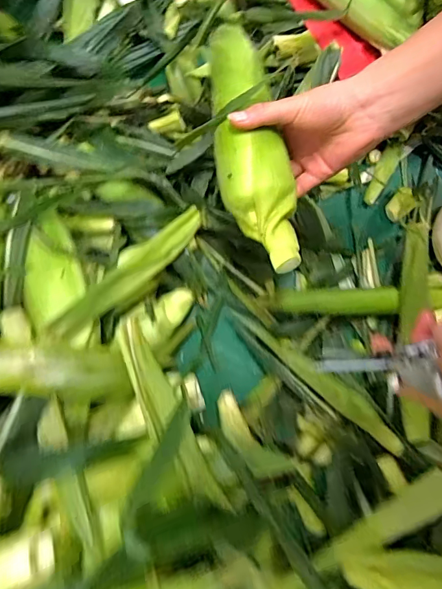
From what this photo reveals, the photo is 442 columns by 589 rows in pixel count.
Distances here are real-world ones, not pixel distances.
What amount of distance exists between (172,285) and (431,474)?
329mm

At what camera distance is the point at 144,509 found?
392 mm

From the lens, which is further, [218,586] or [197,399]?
[197,399]

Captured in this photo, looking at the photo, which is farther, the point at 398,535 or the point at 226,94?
the point at 398,535

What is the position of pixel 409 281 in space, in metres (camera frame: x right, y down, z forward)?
(0.199, -0.020, 0.443)

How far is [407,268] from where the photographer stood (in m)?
0.45

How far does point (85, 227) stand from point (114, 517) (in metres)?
0.29

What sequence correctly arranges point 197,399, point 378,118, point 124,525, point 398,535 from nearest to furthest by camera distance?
point 378,118, point 124,525, point 398,535, point 197,399

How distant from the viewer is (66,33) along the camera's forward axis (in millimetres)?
595

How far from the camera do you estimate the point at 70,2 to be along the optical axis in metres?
0.57

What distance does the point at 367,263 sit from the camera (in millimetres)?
517

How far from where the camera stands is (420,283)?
43.9cm

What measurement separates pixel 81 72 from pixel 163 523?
0.54m

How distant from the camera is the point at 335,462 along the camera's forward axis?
488 millimetres

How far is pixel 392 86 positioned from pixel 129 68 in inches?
16.67

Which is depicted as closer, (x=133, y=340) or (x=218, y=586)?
(x=218, y=586)

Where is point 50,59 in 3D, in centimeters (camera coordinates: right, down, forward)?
(-23.6, -32.7, 52.9)

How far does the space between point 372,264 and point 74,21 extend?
57.9 cm

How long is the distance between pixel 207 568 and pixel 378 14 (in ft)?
2.00

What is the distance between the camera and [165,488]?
41.6cm

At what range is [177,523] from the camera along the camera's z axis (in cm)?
38.8

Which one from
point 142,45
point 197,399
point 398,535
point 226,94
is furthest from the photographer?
point 142,45

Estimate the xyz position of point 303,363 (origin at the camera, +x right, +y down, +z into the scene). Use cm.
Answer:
(9.0, 6.4, 48.0)
